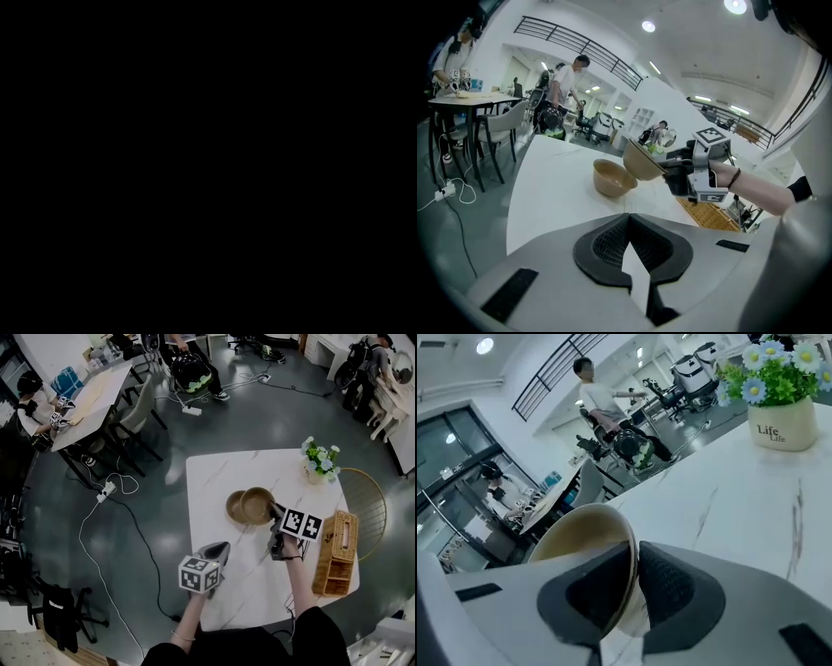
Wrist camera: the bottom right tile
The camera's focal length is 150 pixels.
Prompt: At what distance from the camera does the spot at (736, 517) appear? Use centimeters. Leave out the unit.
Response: 16.5

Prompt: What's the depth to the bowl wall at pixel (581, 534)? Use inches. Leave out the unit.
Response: 6.1

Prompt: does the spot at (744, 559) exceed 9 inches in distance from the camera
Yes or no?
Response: no

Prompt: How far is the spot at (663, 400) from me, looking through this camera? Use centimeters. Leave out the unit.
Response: 268.2

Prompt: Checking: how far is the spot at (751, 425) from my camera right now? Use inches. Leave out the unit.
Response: 7.4

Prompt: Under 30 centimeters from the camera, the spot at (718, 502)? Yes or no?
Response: yes

